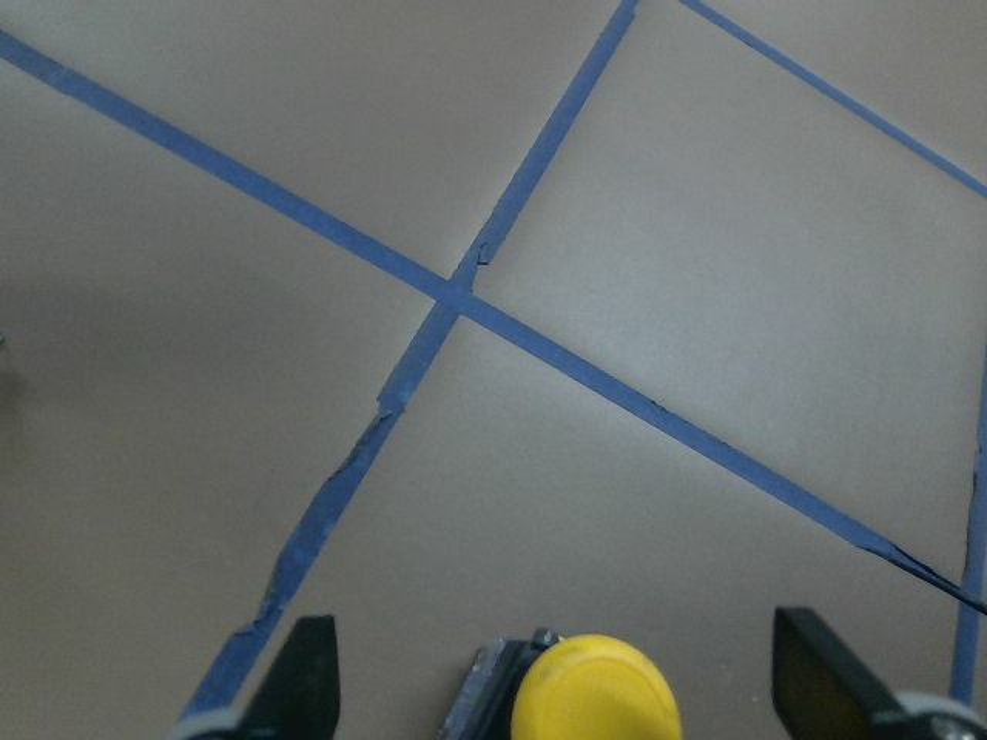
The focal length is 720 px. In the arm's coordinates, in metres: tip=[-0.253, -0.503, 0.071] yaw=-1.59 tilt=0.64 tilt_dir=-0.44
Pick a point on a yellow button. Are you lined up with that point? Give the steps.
Yellow button: pixel (591, 686)
Where the gripper would land if lowered vertically: (470, 657)
Error right in the image ≈ 0.005 m
Error up in the image ≈ -0.013 m
Image right, in the arm's axes = (cos(yaw), sin(yaw)) = (cos(-1.59), sin(-1.59)) = (-0.019, -1.000)
Image up, in the arm's axes = (-sin(yaw), cos(yaw)) = (1.000, -0.019)
Move = error right * image right + error up * image up = 0.005 * (-0.019, -1.000) + (-0.013) * (1.000, -0.019) = (-0.013, -0.005) m
New position = tip + move = (-0.253, -0.503) + (-0.013, -0.005) = (-0.266, -0.508) m
Length of the move = sqrt((-0.013)^2 + (-0.005)^2) = 0.014 m
Lined up (within 0.02 m)? 0.014 < 0.02, so yes
